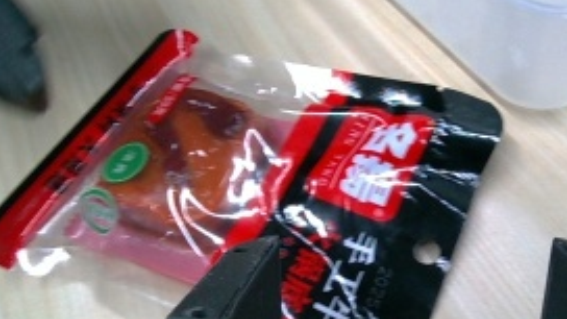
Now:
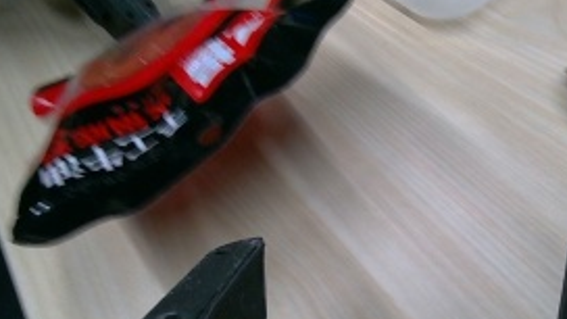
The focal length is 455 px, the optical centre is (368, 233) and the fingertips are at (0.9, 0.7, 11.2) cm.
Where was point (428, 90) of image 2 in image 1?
[506, 199]
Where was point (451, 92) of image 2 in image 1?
[534, 206]
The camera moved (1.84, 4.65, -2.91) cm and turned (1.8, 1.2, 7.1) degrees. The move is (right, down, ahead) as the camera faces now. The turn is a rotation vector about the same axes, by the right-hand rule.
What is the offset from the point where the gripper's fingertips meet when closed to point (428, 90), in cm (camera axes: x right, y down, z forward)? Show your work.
In image 1: (506, 199)
Lens distortion: small
With the camera's turn undone = (506, 199) rotated by (-1.8, -1.2, -7.1) degrees = (491, 197)
Shift in y = 197 - 90 = 107 px
Pixels from centre = 197 - 233 = -36 px
Depth = (focal length × move down - pixels from centre × move ahead) / shift = (455 × 4.65 - (-36) × (-2.91)) / 107 = (2115.75 - 104.76) / 107 = 2010.99 / 107 = 18.8 cm
Right of the camera = (x - centre x) × depth / focal length = (428 - 368) × 18.8 / 455 = 2.5 cm
Down from the camera = (y - centre y) × depth / focal length = (90 - 233) × 18.8 / 455 = -5.9 cm
From the fingertips = (right, down, depth) - fingertips = (2.5, -5.9, 18.8) - (0.9, 0.7, 11.2) = (1.6, -6.6, 7.6) cm
If I closed now, would that point be between the fingertips? no
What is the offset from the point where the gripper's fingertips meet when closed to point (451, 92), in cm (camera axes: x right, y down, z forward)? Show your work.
In image 1: (534, 206)
Lens distortion: small
With the camera's turn undone = (534, 206) rotated by (-1.8, -1.2, -7.1) degrees = (519, 201)
Shift in y = 201 - 92 = 109 px
Pixels from centre = 201 - 233 = -32 px
Depth = (focal length × move down - pixels from centre × move ahead) / shift = (455 × 4.65 - (-32) × (-2.91)) / 109 = (2115.75 - 93.12) / 109 = 2022.63 / 109 = 18.6 cm
Right of the camera = (x - centre x) × depth / focal length = (451 - 368) × 18.6 / 455 = 3.4 cm
Down from the camera = (y - centre y) × depth / focal length = (92 - 233) × 18.6 / 455 = -5.8 cm
From the fingertips = (right, down, depth) - fingertips = (3.4, -5.8, 18.6) - (0.9, 0.7, 11.2) = (2.5, -6.5, 7.4) cm
If I closed now, would that point be between the fingertips? no
